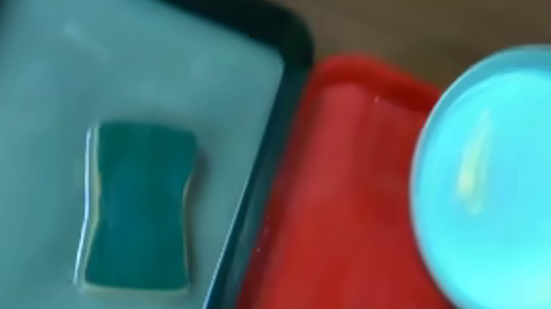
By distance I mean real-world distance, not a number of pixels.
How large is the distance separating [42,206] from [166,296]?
8.5 centimetres

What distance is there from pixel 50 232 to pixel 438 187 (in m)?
0.236

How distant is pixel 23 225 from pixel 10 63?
0.305 feet

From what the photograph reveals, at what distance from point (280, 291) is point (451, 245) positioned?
0.116 meters

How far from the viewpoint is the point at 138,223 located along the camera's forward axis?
322 mm

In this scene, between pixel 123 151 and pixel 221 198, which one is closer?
pixel 123 151

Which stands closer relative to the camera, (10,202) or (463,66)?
(10,202)

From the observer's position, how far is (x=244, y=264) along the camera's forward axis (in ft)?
1.067

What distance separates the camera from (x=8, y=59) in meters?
0.354

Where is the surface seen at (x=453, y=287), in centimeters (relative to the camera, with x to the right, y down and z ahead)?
(11.2, 8.3, 37.6)

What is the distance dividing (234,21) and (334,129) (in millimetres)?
90

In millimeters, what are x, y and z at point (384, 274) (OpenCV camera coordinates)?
(68, 75, 378)

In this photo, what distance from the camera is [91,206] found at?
1.128 ft

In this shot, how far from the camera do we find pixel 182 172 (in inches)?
13.15

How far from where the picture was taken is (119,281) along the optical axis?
311 millimetres

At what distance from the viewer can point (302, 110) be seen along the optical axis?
1.284ft

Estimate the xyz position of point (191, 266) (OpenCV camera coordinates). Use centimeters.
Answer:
(-4.8, 6.5, 34.9)

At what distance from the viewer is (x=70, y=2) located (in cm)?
37.2

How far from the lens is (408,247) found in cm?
38.6

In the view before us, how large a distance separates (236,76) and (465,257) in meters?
0.185

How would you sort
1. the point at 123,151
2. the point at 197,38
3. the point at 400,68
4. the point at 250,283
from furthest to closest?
the point at 400,68 > the point at 197,38 > the point at 250,283 > the point at 123,151

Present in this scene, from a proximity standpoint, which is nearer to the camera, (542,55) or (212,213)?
(212,213)

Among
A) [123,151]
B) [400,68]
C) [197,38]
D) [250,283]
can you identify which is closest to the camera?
[123,151]
